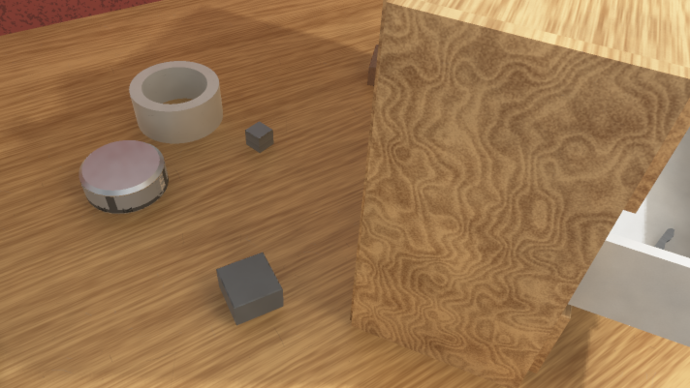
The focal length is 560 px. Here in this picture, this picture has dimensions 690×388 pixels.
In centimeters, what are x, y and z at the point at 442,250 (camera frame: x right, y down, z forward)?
(6.9, 4.0, 39.7)

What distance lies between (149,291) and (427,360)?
0.263 metres

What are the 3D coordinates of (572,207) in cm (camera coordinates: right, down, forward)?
(13.3, 0.8, 32.7)

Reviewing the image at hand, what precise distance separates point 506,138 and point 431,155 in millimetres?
48

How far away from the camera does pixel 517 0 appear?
29.8cm

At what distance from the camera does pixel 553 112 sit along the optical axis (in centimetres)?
29.1

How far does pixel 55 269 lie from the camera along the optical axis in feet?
1.783

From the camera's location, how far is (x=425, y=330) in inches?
18.61

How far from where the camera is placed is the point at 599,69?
0.872ft

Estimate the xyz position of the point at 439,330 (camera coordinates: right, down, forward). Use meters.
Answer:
(0.078, 0.113, 0.465)

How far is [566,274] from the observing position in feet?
1.197

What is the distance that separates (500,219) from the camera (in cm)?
35.6

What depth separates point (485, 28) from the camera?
0.904ft

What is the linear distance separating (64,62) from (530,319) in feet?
2.272

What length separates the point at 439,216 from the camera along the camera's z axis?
0.376m
